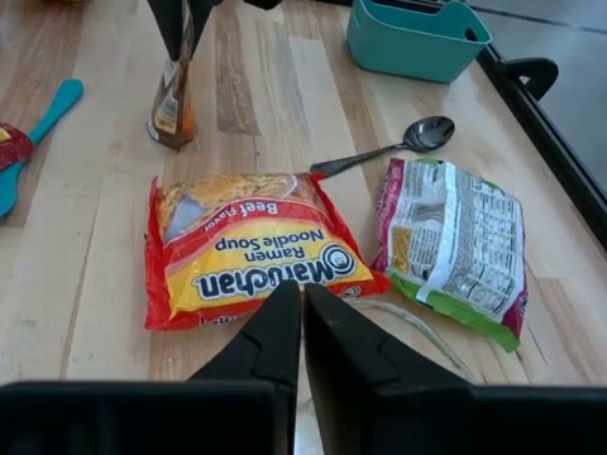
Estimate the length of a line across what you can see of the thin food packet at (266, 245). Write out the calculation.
Actual size ≈ 13.5 cm
Edges: (146, 256), (351, 239)
Apparent size = √((351 - 146)² + (256 - 239)²) = 206 px
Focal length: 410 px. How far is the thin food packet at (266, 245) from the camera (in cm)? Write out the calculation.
Distance from the camera = focal length · actual size / apparent size = 410 · 13.5 / 206 = 26.9 cm
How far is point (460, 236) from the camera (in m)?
0.285
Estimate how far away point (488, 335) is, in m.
0.286
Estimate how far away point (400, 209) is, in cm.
32.0
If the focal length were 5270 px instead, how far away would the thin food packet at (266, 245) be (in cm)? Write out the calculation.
Distance from the camera = focal length · actual size / apparent size = 5270 · 13.5 / 206 = 345.4 cm
